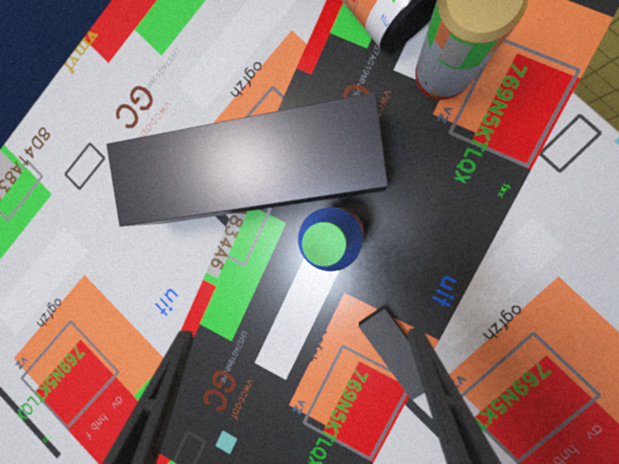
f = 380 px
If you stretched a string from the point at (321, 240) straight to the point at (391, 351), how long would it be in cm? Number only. 17
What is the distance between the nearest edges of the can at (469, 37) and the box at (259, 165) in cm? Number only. 5
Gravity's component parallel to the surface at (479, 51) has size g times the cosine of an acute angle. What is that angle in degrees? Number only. 0
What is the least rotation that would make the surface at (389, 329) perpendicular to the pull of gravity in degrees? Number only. 0
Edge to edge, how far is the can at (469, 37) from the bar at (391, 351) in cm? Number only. 21
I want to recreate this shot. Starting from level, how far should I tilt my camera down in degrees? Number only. 80
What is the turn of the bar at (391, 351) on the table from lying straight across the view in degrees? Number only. 53
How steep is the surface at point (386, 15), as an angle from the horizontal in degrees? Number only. 45
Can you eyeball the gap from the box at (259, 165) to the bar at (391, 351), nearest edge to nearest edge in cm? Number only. 11
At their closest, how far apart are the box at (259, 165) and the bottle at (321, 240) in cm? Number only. 1
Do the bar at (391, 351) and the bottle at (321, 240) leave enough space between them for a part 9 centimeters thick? No.
